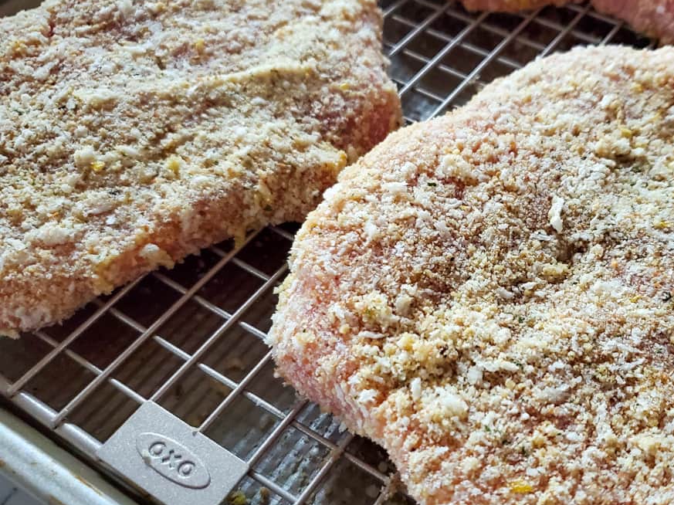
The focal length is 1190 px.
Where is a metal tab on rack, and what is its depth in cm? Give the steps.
Pixel: (172, 463)
Edges: (116, 430), (228, 493)
Size in the image = √((228 − 116)² + (493 − 430)²) = 129 px
Real size ≈ 2.4 cm
Depth = focal length × real size / size in the image = 1190 × 2.4 / 129 = 22.1 cm
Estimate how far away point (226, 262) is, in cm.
25.6
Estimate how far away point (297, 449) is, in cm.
23.5
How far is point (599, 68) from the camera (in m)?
0.260
